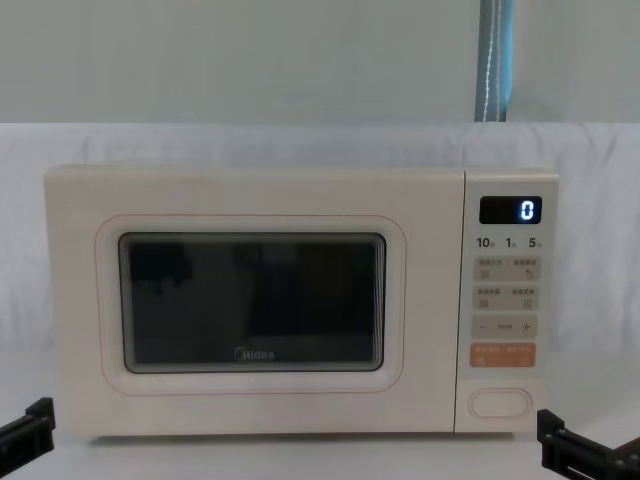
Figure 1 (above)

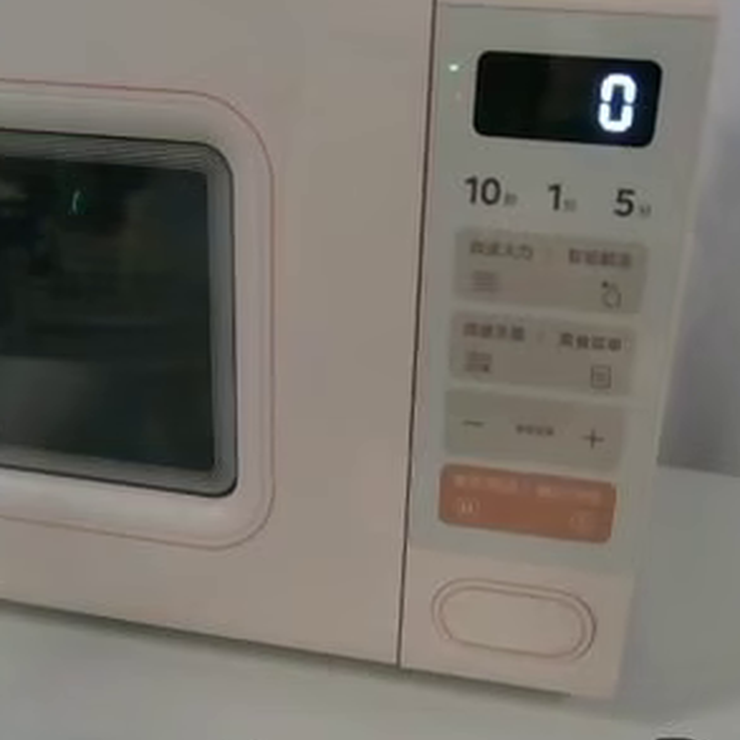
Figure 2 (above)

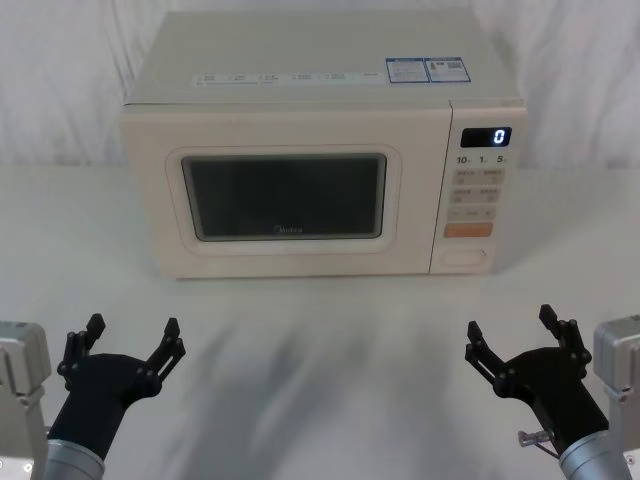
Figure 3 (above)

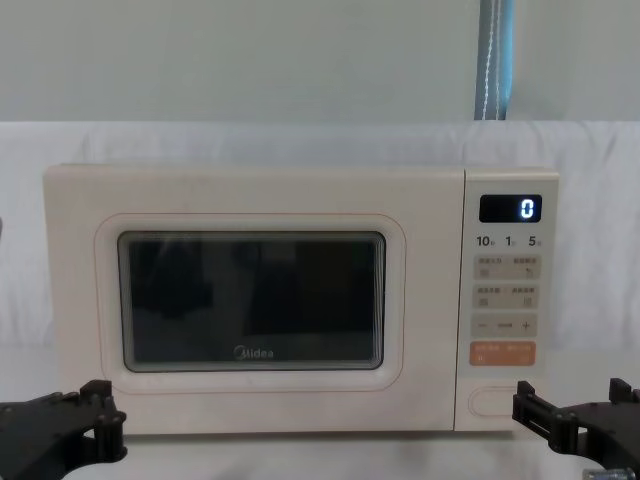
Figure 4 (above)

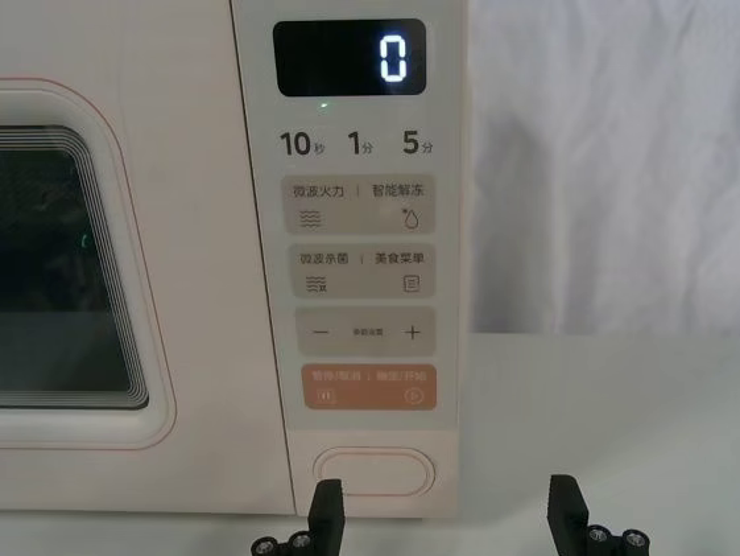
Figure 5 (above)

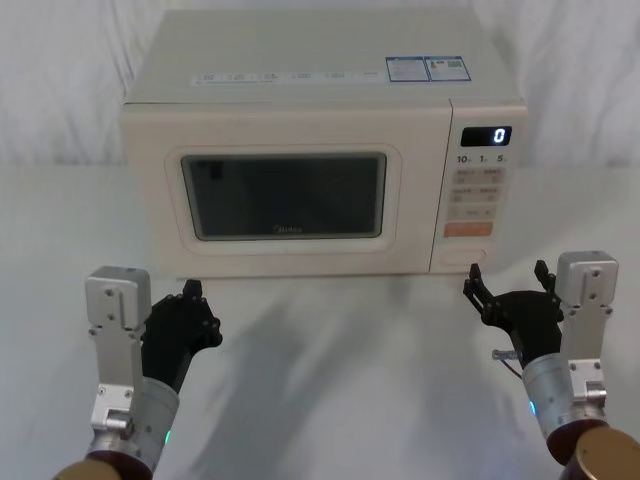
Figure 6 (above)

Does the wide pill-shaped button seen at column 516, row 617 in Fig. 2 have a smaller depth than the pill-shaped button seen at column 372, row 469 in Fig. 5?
No
